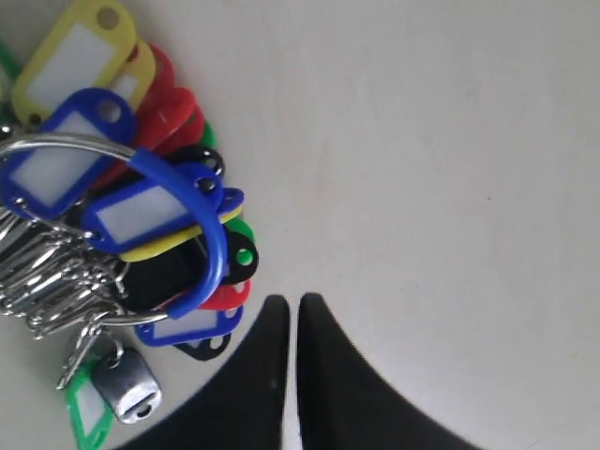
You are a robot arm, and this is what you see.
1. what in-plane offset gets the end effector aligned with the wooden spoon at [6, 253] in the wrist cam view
This photo doesn't show any wooden spoon.
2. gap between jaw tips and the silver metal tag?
Around 110 millimetres
